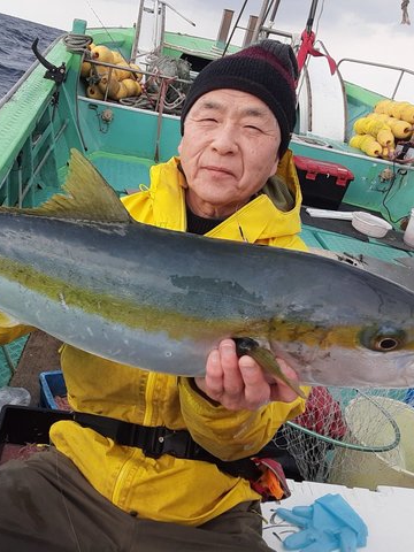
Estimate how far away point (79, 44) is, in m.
4.830
